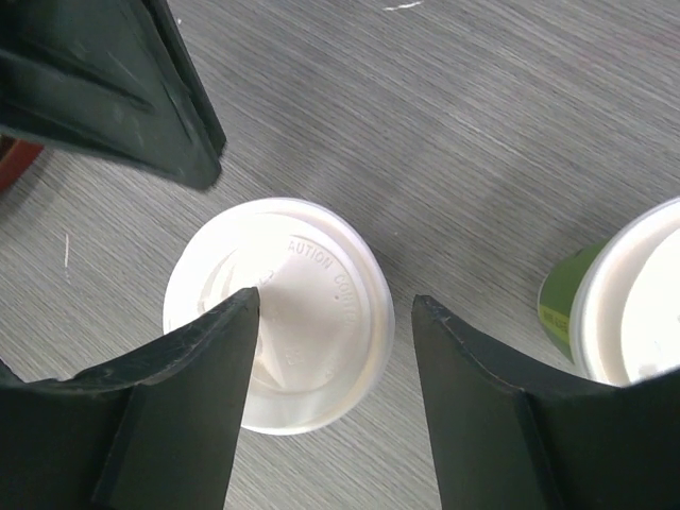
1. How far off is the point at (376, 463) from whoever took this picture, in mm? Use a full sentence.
The point at (376, 463) sits 257 mm from the camera.
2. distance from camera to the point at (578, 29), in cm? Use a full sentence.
The point at (578, 29) appears at a camera distance of 24.5 cm.
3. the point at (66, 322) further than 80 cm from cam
No
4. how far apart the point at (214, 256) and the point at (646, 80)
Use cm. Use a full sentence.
The direct distance between the point at (214, 256) and the point at (646, 80) works out to 25.8 cm.
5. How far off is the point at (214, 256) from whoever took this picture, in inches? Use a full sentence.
Measured from the camera, the point at (214, 256) is 6.0 in away.
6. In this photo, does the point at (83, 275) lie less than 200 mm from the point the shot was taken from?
No
